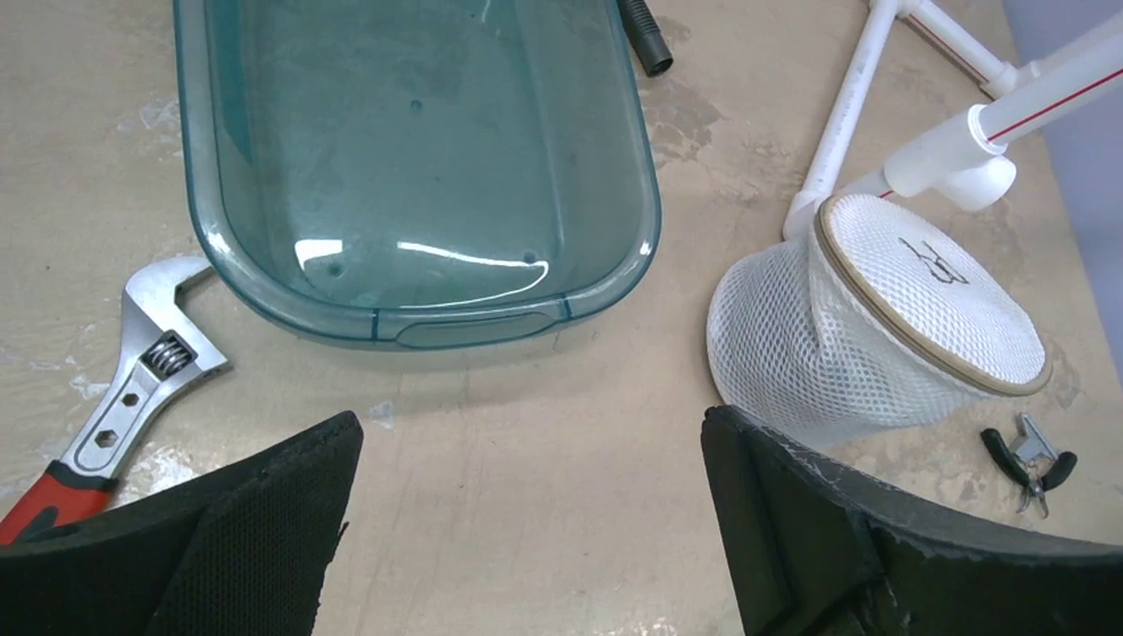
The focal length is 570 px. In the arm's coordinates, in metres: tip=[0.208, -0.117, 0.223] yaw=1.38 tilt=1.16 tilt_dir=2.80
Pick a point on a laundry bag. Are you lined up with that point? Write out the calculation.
Laundry bag: at (868, 330)
Going straight down, the gripper lands at: (432, 463)
Gap right in the picture ≈ 0.210 m
Gap up in the picture ≈ 0.068 m
Picture right, in the arm's axes = (cos(yaw), sin(yaw)) = (cos(1.38), sin(1.38)) = (0.190, 0.982)
Picture up, in the arm's axes = (-sin(yaw), cos(yaw)) = (-0.982, 0.190)
Move = gap right × picture right + gap up × picture up = 0.210 × (0.190, 0.982) + 0.068 × (-0.982, 0.190) = (-0.027, 0.219) m
Target = tip + move = (0.208, -0.117) + (-0.027, 0.219) = (0.181, 0.102) m
Distance to move = √((-0.027)² + 0.219²) = 0.221 m
Lined up (within 0.02 m)? 0.221 ≥ 0.02, so no
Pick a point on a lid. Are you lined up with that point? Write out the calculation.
Lid: at (423, 192)
Going straight down, the gripper lands at: (432, 463)
Gap right in the picture ≈ -0.021 m
Gap up in the picture ≈ 0.177 m
Picture right, in the arm's axes = (cos(yaw), sin(yaw)) = (cos(1.38), sin(1.38)) = (0.190, 0.982)
Picture up, in the arm's axes = (-sin(yaw), cos(yaw)) = (-0.982, 0.190)
Move = gap right × picture right + gap up × picture up = -0.021 × (0.190, 0.982) + 0.177 × (-0.982, 0.190) = (-0.178, 0.013) m
Target = tip + move = (0.208, -0.117) + (-0.178, 0.013) = (0.030, -0.104) m
Distance to move = √((-0.178)² + 0.013²) = 0.178 m
Lined up (within 0.02 m)? 0.178 ≥ 0.02, so no
